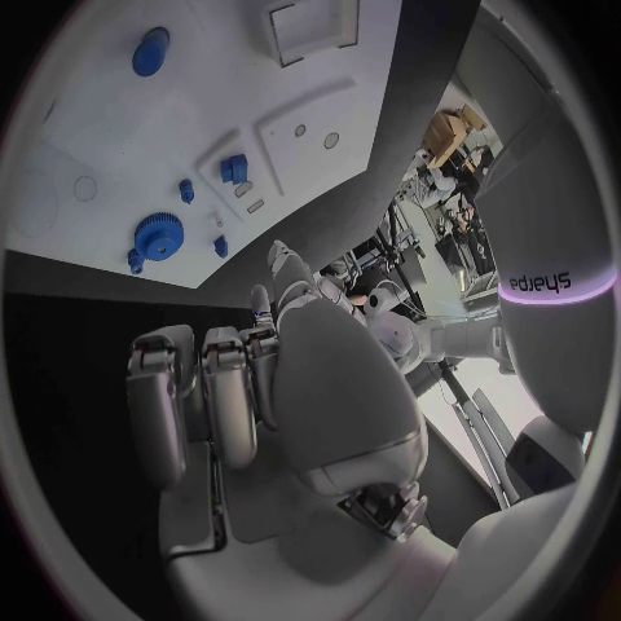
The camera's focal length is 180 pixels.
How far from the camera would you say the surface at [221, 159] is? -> roughly 13.6cm
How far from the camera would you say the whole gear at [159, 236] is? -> roughly 14.6cm
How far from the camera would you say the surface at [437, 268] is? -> roughly 298.6cm
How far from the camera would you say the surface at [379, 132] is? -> roughly 21.2cm
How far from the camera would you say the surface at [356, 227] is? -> roughly 54.3cm
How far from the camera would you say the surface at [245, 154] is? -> roughly 14.8cm
